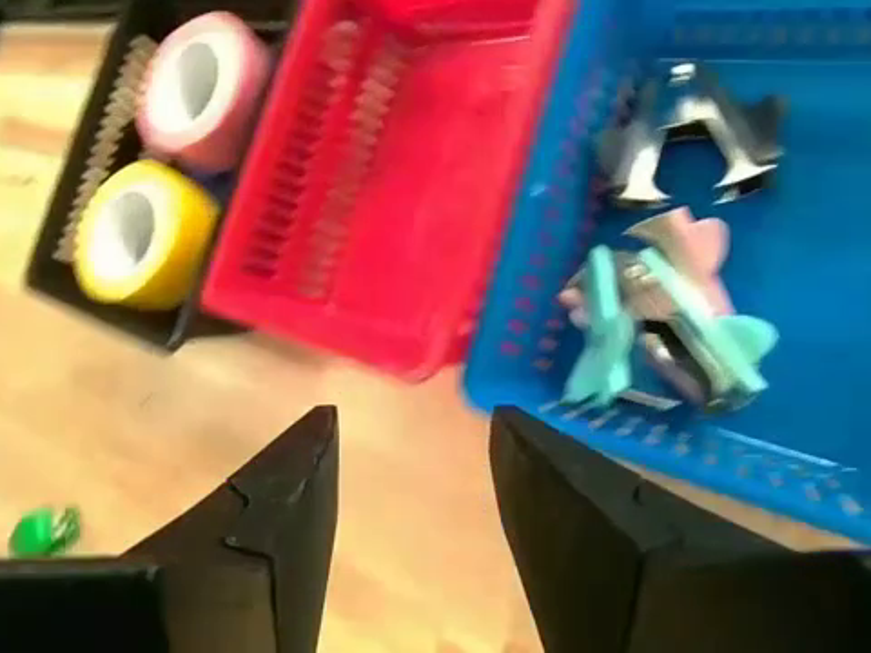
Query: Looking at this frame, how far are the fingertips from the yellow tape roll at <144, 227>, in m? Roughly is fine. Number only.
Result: 0.20
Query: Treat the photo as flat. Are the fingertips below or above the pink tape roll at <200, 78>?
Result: Below.
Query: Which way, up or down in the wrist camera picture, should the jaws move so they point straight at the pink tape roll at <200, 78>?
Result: up
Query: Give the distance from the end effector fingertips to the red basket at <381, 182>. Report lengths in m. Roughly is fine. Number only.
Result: 0.16
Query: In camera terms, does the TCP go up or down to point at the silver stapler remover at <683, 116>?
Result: up
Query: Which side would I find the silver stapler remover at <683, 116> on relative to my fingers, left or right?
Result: right
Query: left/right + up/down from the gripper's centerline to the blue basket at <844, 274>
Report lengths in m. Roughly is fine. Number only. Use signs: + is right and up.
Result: [0.13, 0.01]
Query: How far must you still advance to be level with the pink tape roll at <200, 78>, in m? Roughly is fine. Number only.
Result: 0.19
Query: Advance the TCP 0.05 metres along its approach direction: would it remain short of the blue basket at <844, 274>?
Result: Yep.
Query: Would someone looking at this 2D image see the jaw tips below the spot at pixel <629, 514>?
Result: Nope.
